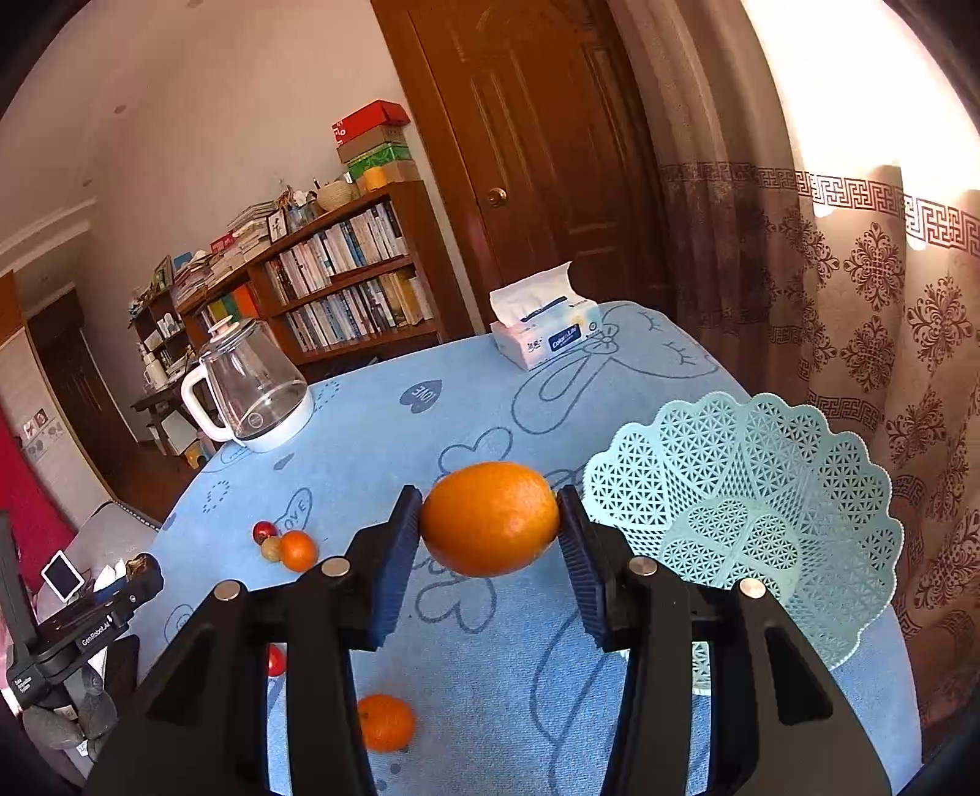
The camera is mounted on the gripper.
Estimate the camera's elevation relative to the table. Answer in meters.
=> 0.233m
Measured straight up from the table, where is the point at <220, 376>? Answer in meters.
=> 0.132m
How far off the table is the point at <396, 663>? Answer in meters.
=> 0.000m
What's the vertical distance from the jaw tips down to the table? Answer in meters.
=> 0.136m
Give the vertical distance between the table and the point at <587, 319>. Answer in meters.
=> 0.030m
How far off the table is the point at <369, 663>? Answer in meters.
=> 0.000m
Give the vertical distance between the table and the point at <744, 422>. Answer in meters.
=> 0.038m
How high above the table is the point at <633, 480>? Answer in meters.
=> 0.028m
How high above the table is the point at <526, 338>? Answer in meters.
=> 0.040m
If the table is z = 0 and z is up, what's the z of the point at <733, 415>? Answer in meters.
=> 0.043m
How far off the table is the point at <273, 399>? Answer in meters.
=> 0.060m
